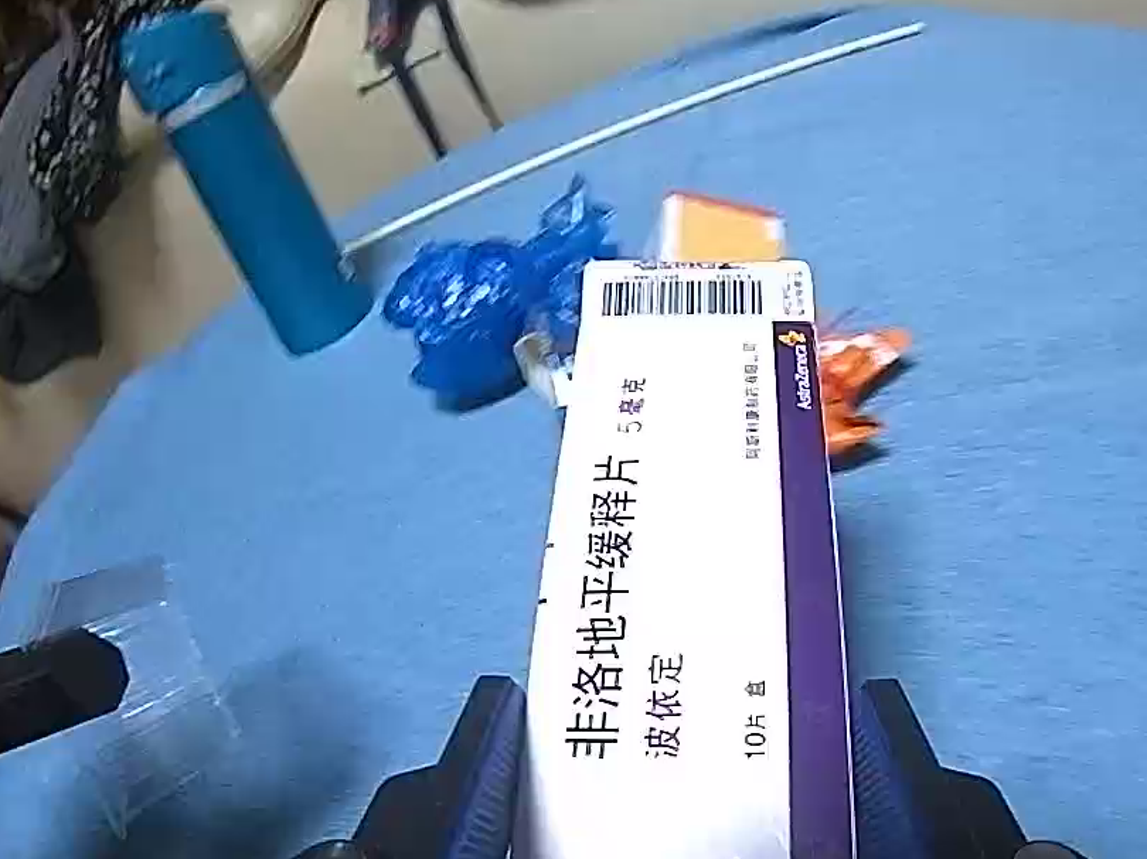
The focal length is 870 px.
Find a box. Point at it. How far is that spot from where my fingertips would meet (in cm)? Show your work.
Where the fingertips would meet: at (682, 704), depth ≈ 12.9 cm
Box: at (690, 718), depth ≈ 11.3 cm
Ahead = object depth - fingertip depth = 11.3 - 12.9 = -1.6 cm
Right of the fingertips ≈ 0.1 cm
Down from the fingertips ≈ -0.3 cm
Straight-line distance = sqrt(ahead^2 + right^2 + down^2) = sqrt((-1.6)^2 + 0.1^2 + (-0.3)^2) = 1.6 cm
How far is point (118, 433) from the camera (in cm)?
50.8
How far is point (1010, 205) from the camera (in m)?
0.38
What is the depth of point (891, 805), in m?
0.10
